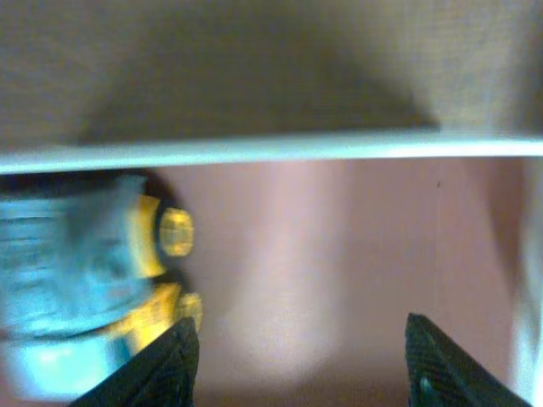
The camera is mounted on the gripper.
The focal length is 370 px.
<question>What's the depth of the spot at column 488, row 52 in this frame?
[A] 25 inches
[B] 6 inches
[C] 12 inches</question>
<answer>B</answer>
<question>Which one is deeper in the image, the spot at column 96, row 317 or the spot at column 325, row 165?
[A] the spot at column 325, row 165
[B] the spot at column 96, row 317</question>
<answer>A</answer>
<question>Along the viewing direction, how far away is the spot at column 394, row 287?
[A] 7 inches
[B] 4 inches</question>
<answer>A</answer>
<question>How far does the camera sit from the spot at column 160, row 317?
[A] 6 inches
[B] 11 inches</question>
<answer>A</answer>
